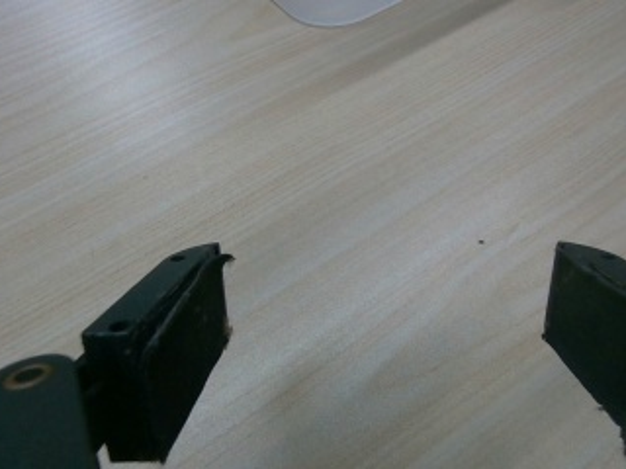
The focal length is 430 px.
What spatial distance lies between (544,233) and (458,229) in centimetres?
3.1

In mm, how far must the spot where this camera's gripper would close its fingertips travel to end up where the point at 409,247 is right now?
38

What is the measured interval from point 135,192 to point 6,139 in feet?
0.233

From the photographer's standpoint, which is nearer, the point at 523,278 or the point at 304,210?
the point at 523,278

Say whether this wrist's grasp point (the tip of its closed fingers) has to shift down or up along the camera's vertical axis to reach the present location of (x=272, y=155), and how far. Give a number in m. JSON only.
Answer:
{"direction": "up", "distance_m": 0.040}

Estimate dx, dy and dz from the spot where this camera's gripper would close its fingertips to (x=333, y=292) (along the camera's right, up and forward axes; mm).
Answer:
(-14, -12, 30)

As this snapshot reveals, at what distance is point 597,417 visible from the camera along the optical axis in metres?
0.113

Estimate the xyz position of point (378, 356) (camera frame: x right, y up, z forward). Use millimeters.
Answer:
(20, -38, 130)

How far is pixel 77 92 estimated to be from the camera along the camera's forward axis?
0.208 m

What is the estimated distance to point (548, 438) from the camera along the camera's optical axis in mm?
112

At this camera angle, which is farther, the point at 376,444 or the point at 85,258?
the point at 85,258

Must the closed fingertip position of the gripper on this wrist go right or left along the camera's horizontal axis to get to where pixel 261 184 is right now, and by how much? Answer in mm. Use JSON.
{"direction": "left", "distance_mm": 41}

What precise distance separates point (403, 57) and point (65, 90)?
0.160 meters

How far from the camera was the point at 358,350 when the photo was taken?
0.432 feet

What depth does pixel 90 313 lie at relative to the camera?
14.9 centimetres

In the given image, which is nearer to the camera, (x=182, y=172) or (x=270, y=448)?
(x=270, y=448)

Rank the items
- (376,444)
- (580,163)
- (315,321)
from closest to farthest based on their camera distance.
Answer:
(376,444) < (315,321) < (580,163)

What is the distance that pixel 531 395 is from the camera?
0.389 feet

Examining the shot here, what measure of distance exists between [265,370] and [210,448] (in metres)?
0.025

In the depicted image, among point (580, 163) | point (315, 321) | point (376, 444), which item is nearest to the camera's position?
point (376, 444)

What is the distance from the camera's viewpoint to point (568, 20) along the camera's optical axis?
0.664 ft

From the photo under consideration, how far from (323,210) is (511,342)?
79 mm

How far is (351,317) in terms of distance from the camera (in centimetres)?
13.7

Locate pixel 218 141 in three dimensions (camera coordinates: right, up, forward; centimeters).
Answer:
(-3.9, 3.9, 18.3)

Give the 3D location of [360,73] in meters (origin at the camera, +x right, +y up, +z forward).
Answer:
(0.023, 0.075, 0.196)

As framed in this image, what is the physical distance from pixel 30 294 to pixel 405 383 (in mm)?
130

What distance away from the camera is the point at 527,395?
119mm
